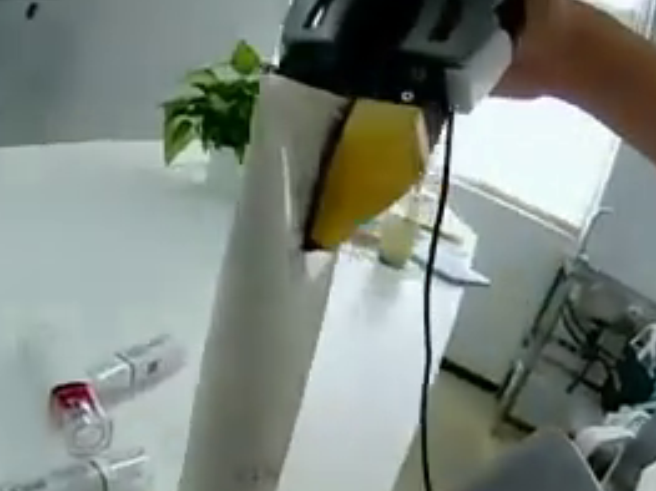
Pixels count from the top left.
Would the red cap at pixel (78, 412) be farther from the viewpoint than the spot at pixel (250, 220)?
yes
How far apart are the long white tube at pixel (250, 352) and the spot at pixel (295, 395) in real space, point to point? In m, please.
about 0.027 m
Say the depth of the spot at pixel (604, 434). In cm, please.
about 123.4 cm
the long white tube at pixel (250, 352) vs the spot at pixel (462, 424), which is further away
the spot at pixel (462, 424)
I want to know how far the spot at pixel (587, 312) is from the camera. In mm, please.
about 2075 mm
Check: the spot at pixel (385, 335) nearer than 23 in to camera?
no
